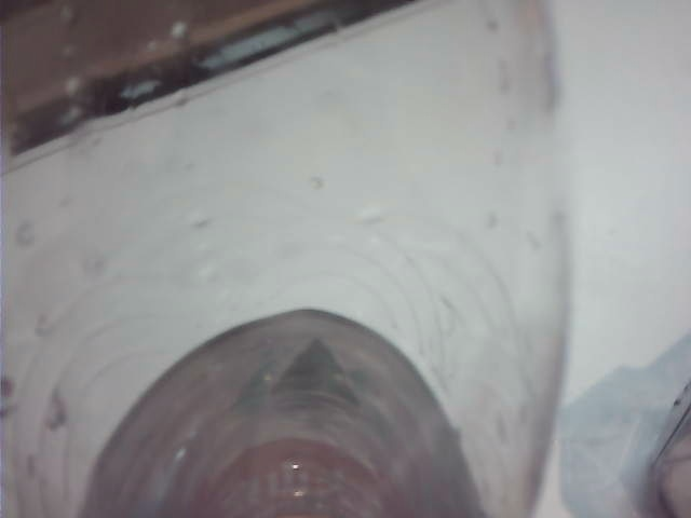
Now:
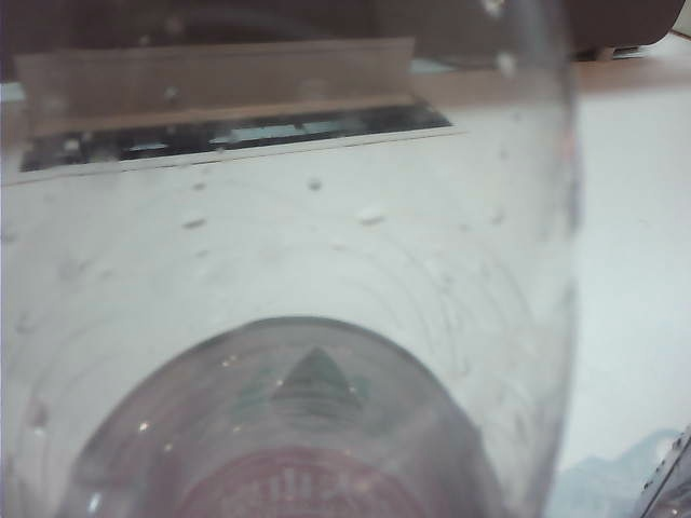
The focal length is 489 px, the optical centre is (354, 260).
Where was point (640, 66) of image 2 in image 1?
out of view
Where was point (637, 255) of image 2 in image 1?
[676, 119]
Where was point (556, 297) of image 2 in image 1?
[579, 189]
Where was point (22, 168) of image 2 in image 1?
[12, 150]
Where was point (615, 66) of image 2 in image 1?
out of view
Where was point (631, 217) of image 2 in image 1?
[668, 72]
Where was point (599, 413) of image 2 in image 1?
[629, 318]
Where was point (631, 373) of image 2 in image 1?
[666, 266]
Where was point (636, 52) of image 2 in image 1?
out of view
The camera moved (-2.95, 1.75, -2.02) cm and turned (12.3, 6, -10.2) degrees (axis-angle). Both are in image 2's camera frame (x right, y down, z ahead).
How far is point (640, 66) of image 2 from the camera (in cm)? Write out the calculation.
In image 1: out of view, so can't triangulate
Depth ≈ 67.3 cm
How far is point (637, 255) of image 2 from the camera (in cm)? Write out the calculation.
In image 1: (676, 119)
Lens distortion: small
Corrected for the turn = (676, 119) rotated by (-12.3, -6, 10.2) degrees = (609, 281)
Shift in x = 609 - 637 = -28 px
Pixels from centre = 609 - 354 = 255 px
Depth = (focal length * move right - pixels from centre * move ahead) / shift = (489 * (-2.95) - 255 * (-2.02)) / (-28) = (-1442.55 - (-515.1)) / (-28) = -927.45 / (-28) = 33.1 cm
